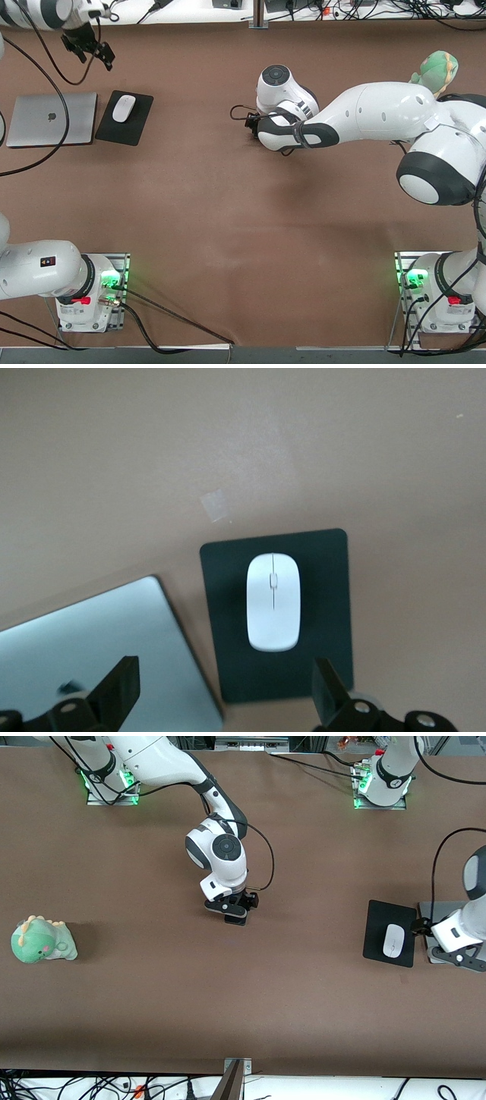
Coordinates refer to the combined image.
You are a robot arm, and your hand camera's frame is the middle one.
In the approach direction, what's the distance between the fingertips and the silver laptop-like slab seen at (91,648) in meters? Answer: Approx. 0.17 metres.
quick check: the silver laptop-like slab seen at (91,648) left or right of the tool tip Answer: Left.
